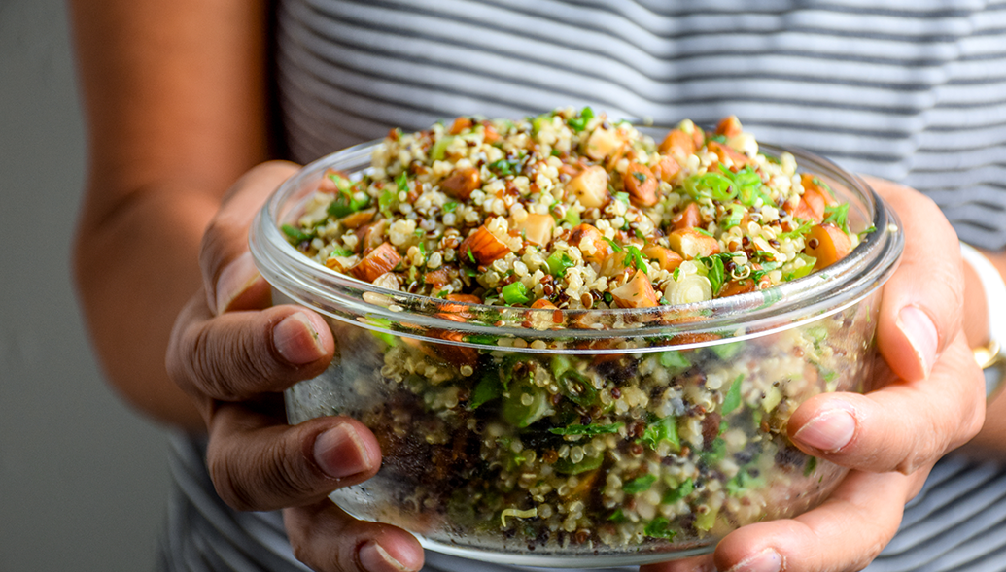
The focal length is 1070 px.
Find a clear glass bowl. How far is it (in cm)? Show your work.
Position in the image: (582, 399)
Edges: (286, 399), (859, 389)
Span in pixels = sqrt((859 - 286)^2 + (399 - 389)^2) = 573 px
Real span ≈ 13.3 cm
Distance from the camera = focal length * real span / span in pixels = 1070 * 13.3 / 573 = 24.8 cm
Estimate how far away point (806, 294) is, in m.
0.247
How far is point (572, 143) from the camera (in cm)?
31.7
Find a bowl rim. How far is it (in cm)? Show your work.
Position in the image: (536, 320)
Edges: (263, 276), (883, 281)
Span in pixels = sqrt((883 - 263)^2 + (281 - 276)^2) = 620 px
Real span ≈ 14.3 cm
Distance from the camera = focal length * real span / span in pixels = 1070 * 14.3 / 620 = 24.7 cm
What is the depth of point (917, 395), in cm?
28.6
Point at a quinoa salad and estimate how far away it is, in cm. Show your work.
Position in the image: (568, 268)
Edges: (329, 320), (865, 353)
Span in pixels = sqrt((865 - 329)^2 + (353 - 320)^2) = 537 px
Real span ≈ 12.9 cm
Distance from the camera = focal length * real span / span in pixels = 1070 * 12.9 / 537 = 25.7 cm
